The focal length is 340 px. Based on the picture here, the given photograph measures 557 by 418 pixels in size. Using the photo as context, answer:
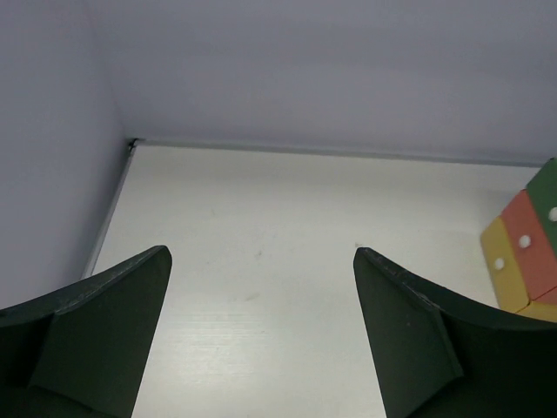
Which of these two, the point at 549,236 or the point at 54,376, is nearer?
the point at 54,376

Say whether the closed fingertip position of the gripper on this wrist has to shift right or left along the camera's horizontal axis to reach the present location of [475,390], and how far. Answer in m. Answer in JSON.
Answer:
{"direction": "right", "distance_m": 0.043}

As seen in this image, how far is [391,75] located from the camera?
2.306ft

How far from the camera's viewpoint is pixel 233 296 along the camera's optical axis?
57.5cm

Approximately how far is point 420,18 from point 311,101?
25.4cm

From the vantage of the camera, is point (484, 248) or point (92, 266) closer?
point (92, 266)

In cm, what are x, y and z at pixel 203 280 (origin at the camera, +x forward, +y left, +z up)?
(58.8, 12.4, -11.5)

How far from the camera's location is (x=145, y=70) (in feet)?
2.255

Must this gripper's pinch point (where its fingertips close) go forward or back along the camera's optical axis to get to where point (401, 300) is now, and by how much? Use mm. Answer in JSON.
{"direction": "back", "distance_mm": 54}

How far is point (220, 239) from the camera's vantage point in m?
0.646

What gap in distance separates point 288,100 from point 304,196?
21.6 centimetres

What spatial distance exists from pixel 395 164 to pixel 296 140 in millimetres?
245

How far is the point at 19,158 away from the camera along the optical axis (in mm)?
444

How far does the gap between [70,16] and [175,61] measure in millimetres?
185

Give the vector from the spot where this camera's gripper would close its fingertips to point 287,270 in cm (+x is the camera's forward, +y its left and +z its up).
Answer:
(46.4, -2.8, -8.4)

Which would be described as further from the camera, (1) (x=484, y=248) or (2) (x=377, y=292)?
(1) (x=484, y=248)

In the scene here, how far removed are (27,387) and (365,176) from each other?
768 mm

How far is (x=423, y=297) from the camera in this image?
8.8cm

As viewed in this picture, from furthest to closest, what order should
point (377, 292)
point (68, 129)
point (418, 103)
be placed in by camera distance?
point (418, 103) > point (68, 129) > point (377, 292)

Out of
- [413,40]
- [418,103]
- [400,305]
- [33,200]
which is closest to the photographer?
[400,305]

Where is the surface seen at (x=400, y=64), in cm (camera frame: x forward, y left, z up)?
(68.6, -25.6, 30.4)

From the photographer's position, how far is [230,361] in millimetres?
508

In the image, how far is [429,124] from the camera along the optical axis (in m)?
0.801

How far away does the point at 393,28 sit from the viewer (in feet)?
2.062

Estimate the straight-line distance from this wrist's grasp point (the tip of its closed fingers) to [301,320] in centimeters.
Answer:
44.0

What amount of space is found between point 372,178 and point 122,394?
0.736m

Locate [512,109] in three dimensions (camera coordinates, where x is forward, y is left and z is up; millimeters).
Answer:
(772, -545, 242)
